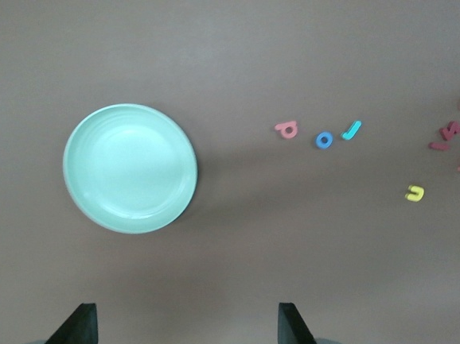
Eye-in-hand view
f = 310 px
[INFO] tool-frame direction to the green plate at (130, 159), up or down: up
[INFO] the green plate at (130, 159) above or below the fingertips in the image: above
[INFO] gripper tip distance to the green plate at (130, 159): 35.0 cm
